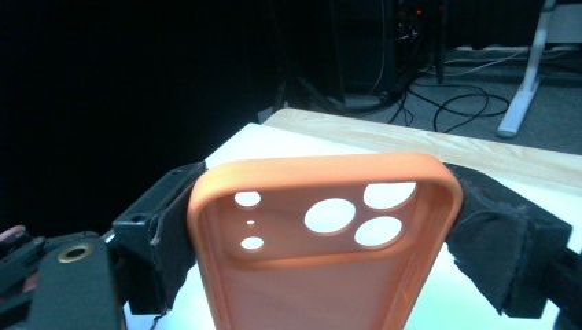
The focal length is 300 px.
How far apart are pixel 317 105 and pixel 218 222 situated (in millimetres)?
1571

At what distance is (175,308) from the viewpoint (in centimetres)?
32.9

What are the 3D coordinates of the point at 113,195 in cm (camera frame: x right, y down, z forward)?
(-59.5, 10.6, 99.8)

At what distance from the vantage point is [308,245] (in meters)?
0.091

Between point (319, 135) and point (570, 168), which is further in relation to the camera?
point (319, 135)

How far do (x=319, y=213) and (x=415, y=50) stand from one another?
166.1 centimetres

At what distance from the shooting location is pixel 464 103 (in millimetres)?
1520

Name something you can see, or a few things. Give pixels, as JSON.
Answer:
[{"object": "orange phone case", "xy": [323, 233]}]

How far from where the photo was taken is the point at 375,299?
109 mm

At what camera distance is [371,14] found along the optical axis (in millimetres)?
1369

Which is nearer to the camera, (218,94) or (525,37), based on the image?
(218,94)

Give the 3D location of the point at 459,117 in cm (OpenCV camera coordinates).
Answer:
(82.2, -22.7, 144.7)

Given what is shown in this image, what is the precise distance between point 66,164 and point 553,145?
1.727 meters

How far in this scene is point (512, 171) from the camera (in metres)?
0.379

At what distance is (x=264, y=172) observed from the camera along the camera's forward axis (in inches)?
2.91

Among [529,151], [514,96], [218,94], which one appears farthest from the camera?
[514,96]

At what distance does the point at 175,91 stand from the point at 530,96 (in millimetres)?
1569

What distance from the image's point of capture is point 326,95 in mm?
1616
